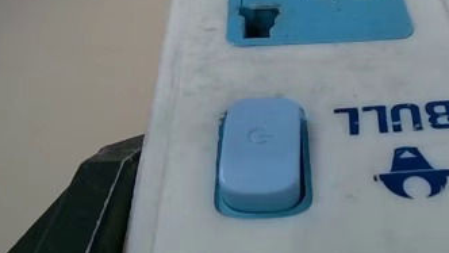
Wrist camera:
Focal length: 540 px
<question>Measure the width of the light blue switch at <258, 156> from the image.</question>
<answer>1.0 centimeters</answer>
<question>Give me the depth of the power strip at <344, 213>.
A) 3.0 centimeters
B) 6.4 centimeters</question>
<answer>B</answer>
<question>I'm wondering how far the power strip at <344, 213> is from the light blue switch at <258, 156>.</question>
<answer>1.3 centimeters</answer>
